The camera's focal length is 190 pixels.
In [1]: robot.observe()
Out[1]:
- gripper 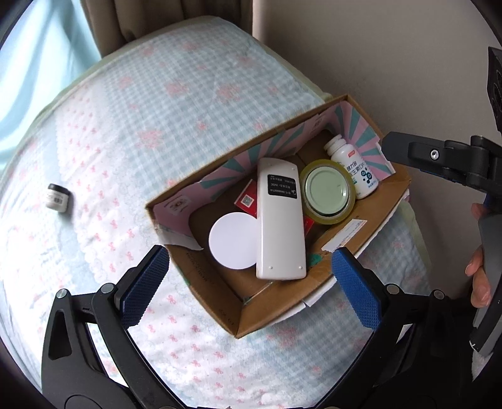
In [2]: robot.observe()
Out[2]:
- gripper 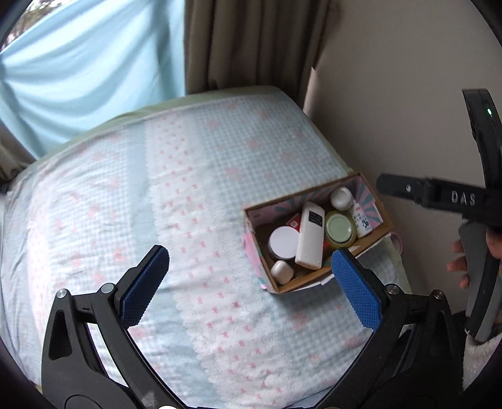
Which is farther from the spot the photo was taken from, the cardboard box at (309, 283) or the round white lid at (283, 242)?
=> the round white lid
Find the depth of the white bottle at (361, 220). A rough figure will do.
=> 43 cm
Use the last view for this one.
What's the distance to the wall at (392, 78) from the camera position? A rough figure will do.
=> 42 cm
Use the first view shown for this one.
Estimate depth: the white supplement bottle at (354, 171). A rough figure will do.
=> 27 cm
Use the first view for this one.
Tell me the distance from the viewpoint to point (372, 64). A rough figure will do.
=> 34 cm
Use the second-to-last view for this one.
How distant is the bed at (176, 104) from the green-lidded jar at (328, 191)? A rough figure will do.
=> 31 cm
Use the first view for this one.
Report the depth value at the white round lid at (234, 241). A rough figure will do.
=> 22 cm
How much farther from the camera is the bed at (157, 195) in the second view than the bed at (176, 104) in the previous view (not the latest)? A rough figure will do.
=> 15 cm
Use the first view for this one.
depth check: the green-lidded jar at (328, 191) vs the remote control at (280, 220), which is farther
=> the green-lidded jar
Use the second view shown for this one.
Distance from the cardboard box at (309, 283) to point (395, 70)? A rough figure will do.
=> 66 cm
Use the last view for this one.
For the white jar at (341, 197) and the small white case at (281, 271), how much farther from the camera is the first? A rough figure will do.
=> 6 cm
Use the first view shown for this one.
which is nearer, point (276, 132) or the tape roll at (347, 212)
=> point (276, 132)
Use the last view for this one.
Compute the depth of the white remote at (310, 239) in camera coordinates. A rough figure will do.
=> 37 cm
